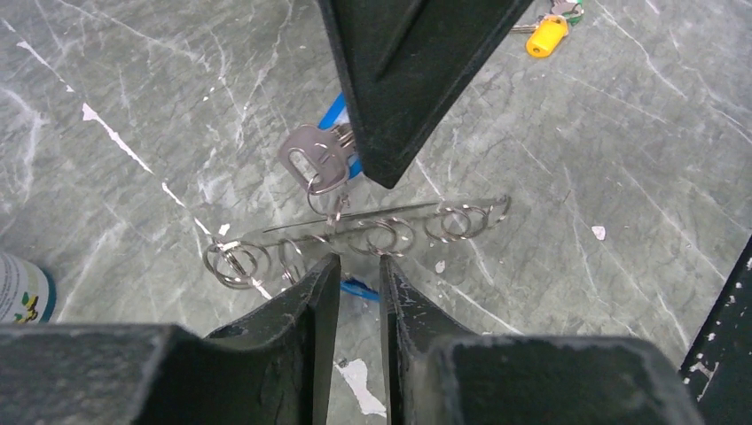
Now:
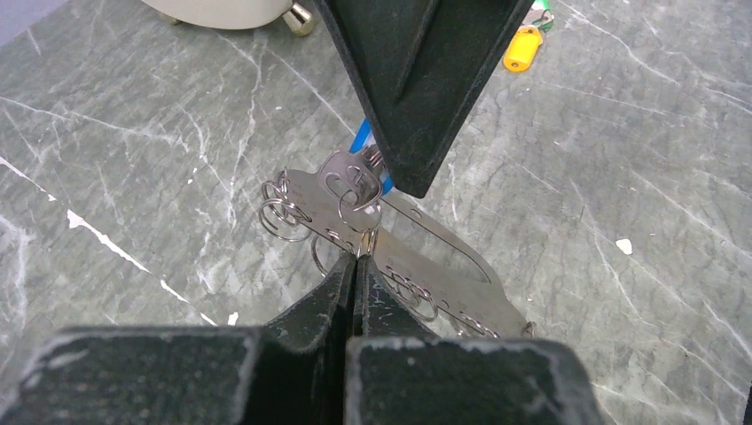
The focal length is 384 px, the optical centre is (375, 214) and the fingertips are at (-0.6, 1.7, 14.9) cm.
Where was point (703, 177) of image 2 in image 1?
[686, 185]
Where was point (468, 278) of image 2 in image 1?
[448, 233]
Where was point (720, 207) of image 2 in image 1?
[694, 215]
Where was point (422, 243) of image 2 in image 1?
[413, 194]
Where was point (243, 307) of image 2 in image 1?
[236, 220]
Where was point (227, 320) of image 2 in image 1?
[218, 229]
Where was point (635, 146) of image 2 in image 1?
[631, 146]
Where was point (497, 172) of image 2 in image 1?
[497, 145]
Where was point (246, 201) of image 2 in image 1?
[256, 126]
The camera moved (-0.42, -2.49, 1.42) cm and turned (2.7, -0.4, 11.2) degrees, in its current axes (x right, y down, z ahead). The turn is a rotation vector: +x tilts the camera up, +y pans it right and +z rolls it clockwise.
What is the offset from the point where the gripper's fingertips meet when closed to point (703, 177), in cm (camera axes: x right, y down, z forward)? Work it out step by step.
In image 1: (686, 185)
Lens distortion: small
Without the rotation = (686, 185) rotated by (-2.7, 0.4, -11.2) degrees = (679, 143)
Parallax in y = 143 - 177 = -34 px
Pixels from centre = 143 - 214 = -71 px
Depth = (focal length * move down - pixels from centre * move ahead) / parallax = (384 * (-2.49) - (-71) * 1.42) / (-34) = (-956.16 - (-100.82)) / (-34) = -855.34 / (-34) = 25.2 cm
Right of the camera ≈ 21.9 cm
Down from the camera ≈ -2.5 cm
From the fingertips = (right, down, depth) - fingertips = (21.9, -2.5, 25.2) - (-0.6, 1.7, 14.9) = (22.5, -4.2, 10.3) cm
Between the fingers? no
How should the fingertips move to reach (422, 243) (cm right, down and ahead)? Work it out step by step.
In image 1: (413, 194)
Lens distortion: small
Without the rotation = (413, 194) rotated by (-2.7, 0.4, -11.2) degrees = (413, 205)
Parallax in y = 205 - 243 = -38 px
Pixels from centre = 205 - 214 = -9 px
Depth = (focal length * move down - pixels from centre * move ahead) / parallax = (384 * (-2.49) - (-9) * 1.42) / (-38) = (-956.16 - (-12.78)) / (-38) = -943.38 / (-38) = 24.8 cm
Right of the camera = (x - centre x) * depth / focal length = (422 - 375) * 24.8 / 384 = 3.0 cm
Down from the camera = (y - centre y) * depth / focal length = (243 - 214) * 24.8 / 384 = 1.9 cm
From the fingertips = (right, down, depth) - fingertips = (3.0, 1.9, 24.8) - (-0.6, 1.7, 14.9) = (3.6, 0.2, 9.9) cm
Between the fingers? no
